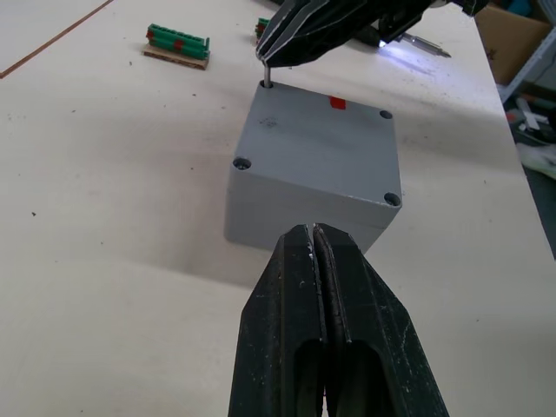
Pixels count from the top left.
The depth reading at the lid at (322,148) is 0.161 meters.
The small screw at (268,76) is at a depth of 0.183 meters.
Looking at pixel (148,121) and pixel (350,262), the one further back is pixel (148,121).
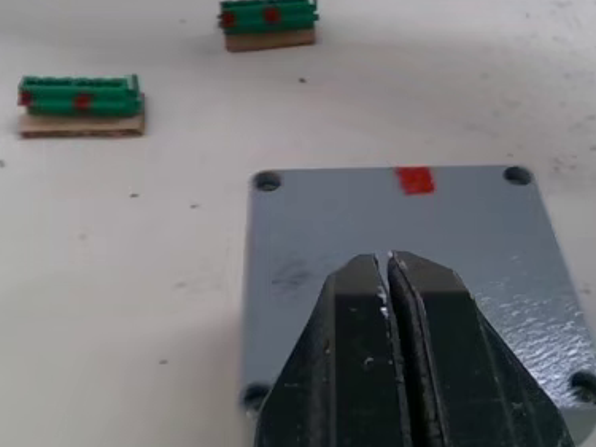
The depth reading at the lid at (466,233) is 0.155 meters.
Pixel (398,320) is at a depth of 0.078 meters.
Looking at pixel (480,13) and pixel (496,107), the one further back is pixel (480,13).
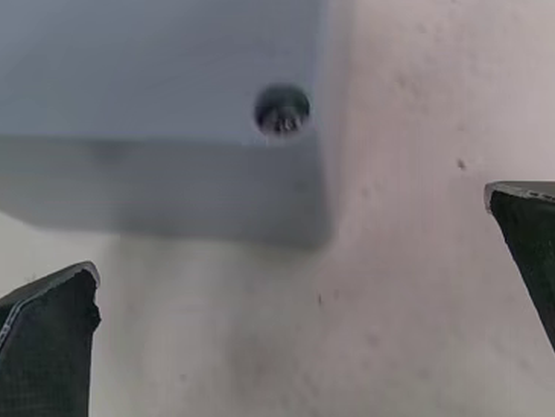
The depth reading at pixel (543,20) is 0.145 meters.
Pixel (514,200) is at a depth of 0.100 meters.
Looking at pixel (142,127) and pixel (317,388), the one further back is pixel (317,388).
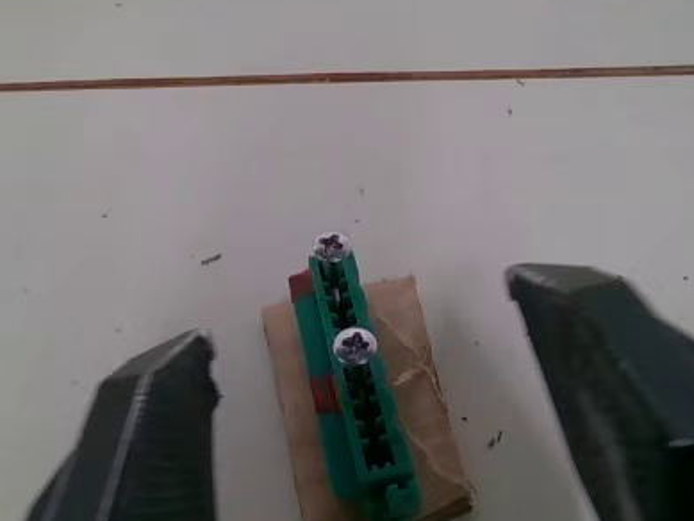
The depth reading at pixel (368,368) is 0.101 meters.
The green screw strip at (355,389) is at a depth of 0.102 meters.
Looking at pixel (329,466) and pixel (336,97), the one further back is pixel (336,97).
